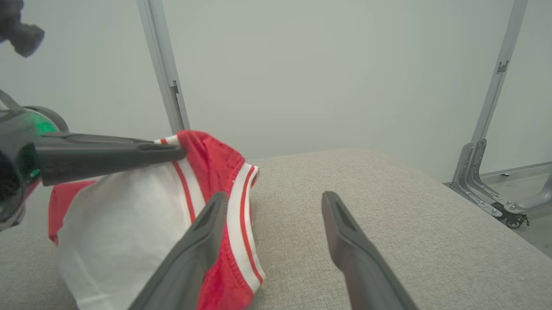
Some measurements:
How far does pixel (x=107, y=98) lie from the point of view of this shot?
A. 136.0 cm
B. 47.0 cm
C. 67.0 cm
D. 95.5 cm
C
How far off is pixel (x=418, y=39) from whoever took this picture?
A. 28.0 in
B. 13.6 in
A
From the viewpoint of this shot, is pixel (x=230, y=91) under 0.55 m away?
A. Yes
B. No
B
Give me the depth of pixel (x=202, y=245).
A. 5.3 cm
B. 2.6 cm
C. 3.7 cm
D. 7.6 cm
D
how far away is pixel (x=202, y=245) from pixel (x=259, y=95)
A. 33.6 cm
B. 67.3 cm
B
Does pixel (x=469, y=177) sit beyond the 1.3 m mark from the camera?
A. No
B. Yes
A
